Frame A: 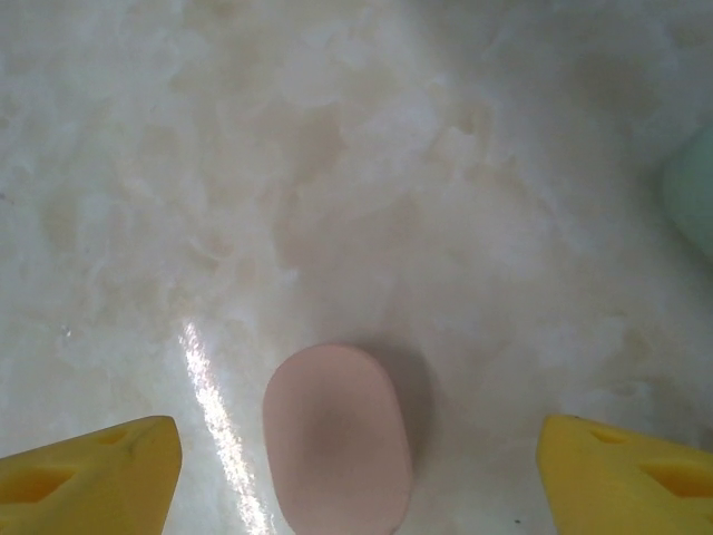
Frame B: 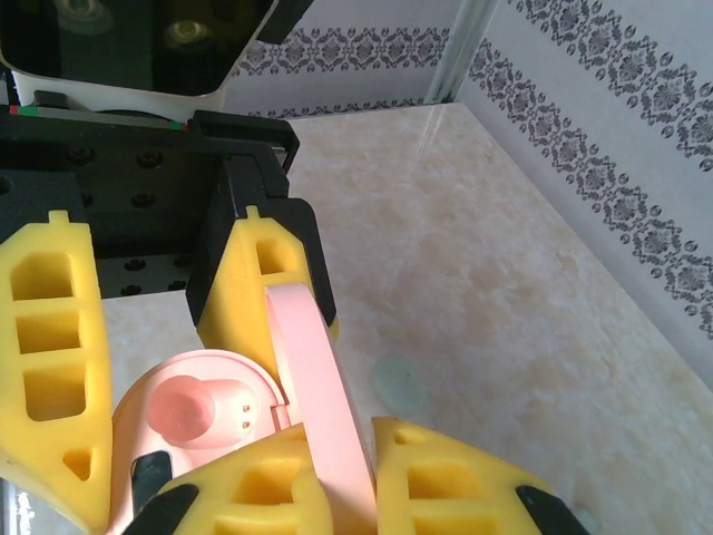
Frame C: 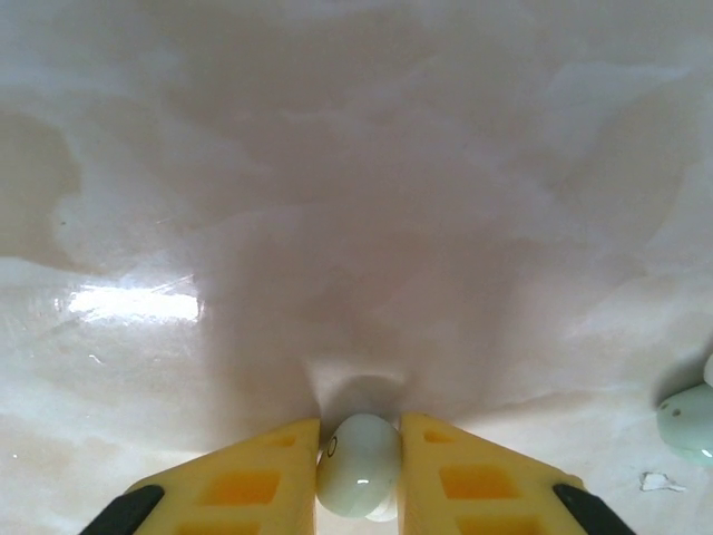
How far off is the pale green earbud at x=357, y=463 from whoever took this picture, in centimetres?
8 cm
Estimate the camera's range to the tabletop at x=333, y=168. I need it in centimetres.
7 cm
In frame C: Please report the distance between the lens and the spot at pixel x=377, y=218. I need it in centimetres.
7 cm
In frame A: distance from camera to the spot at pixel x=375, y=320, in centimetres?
15 cm
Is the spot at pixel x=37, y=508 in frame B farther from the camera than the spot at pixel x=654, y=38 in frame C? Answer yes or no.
yes
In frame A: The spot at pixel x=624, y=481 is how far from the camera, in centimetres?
7 cm
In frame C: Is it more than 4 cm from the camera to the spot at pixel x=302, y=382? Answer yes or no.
yes
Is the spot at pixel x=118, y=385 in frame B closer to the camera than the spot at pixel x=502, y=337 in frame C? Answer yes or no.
no
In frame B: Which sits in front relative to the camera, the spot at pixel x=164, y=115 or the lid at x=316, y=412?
the lid at x=316, y=412
